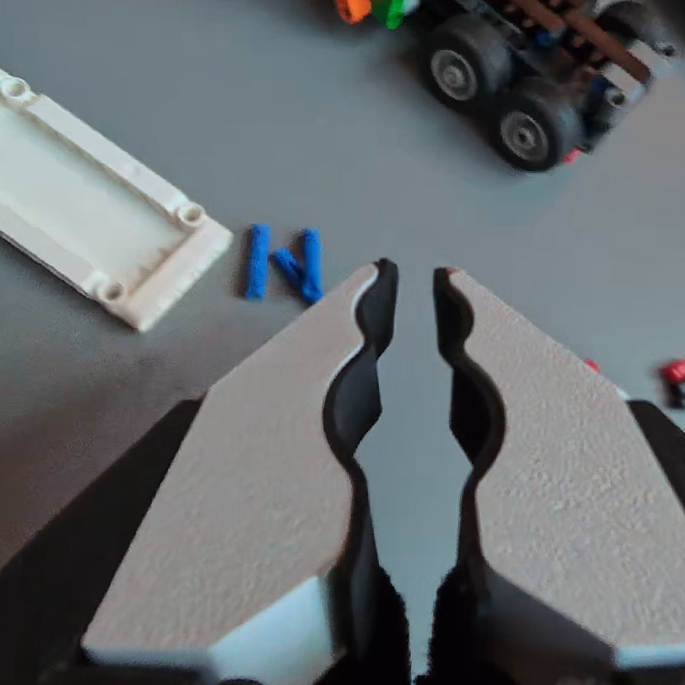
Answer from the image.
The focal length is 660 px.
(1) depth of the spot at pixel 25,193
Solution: 0.205 m.
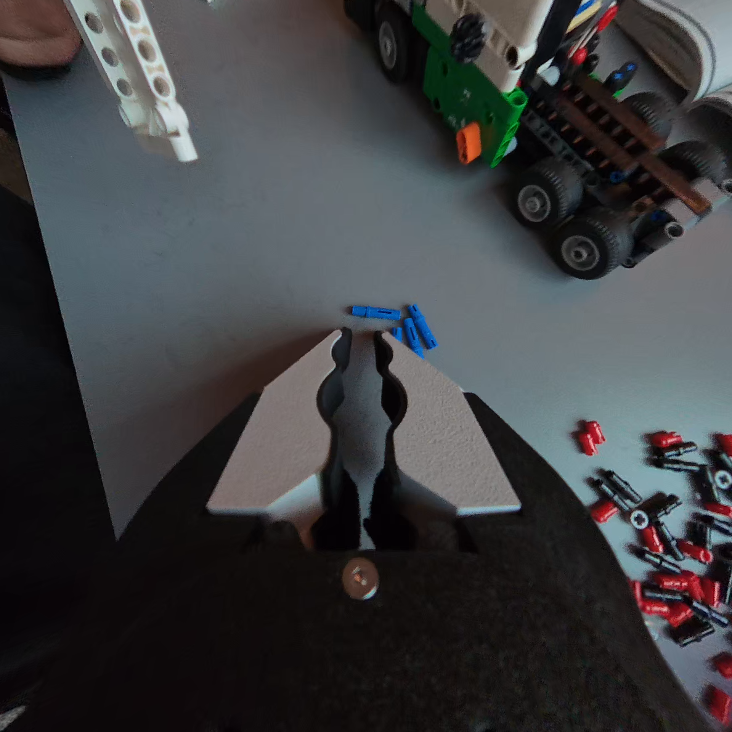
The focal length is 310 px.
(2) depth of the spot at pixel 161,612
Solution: 0.046 m.
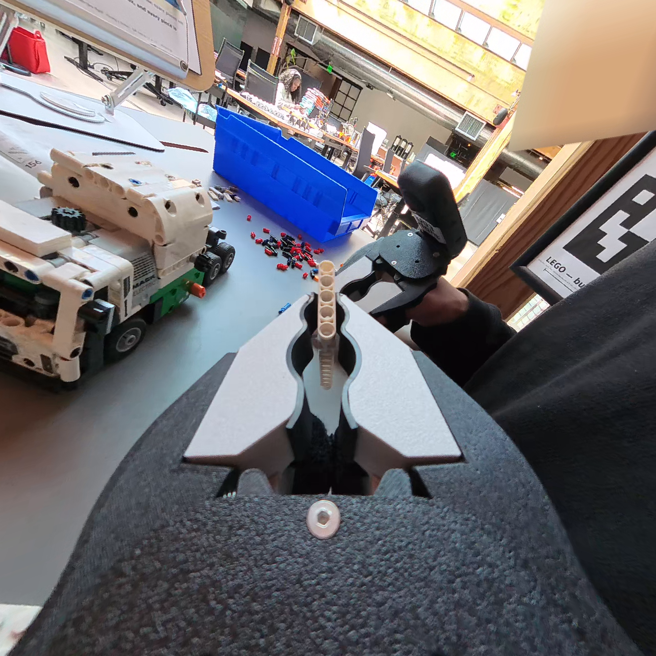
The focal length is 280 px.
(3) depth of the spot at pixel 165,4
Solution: 0.393 m.
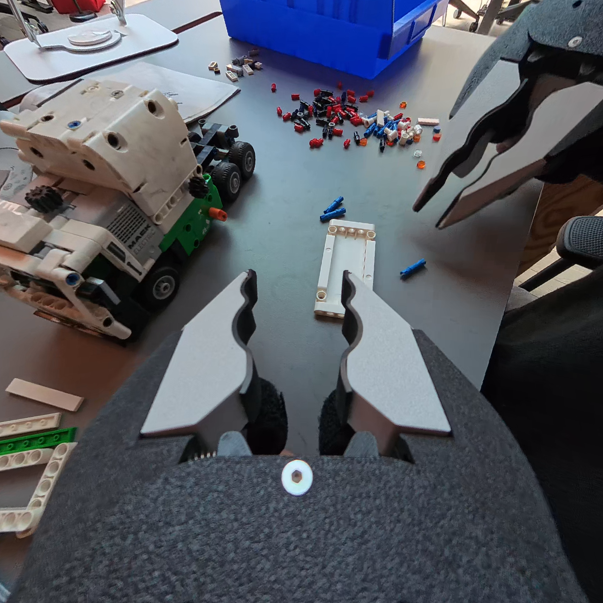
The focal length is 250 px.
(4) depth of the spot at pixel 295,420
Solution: 0.151 m.
